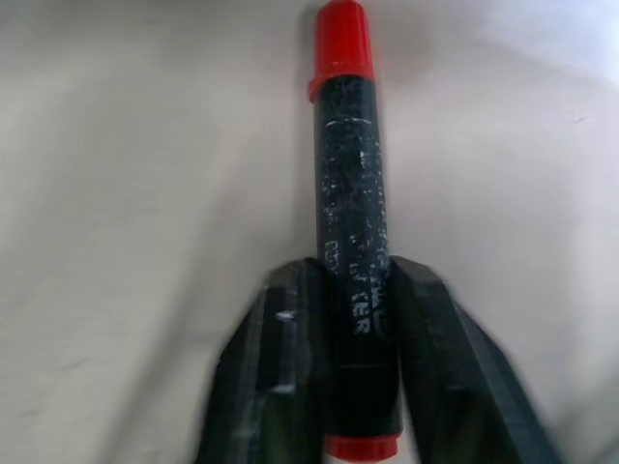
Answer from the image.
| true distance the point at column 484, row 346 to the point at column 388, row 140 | 6.9 cm. |
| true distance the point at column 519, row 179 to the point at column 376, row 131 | 4.8 cm. |
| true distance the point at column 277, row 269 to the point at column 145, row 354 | 3.8 cm. |
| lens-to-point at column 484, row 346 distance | 6.3 cm. |
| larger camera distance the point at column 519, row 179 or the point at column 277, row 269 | The point at column 519, row 179. |
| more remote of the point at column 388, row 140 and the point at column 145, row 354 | The point at column 388, row 140. |
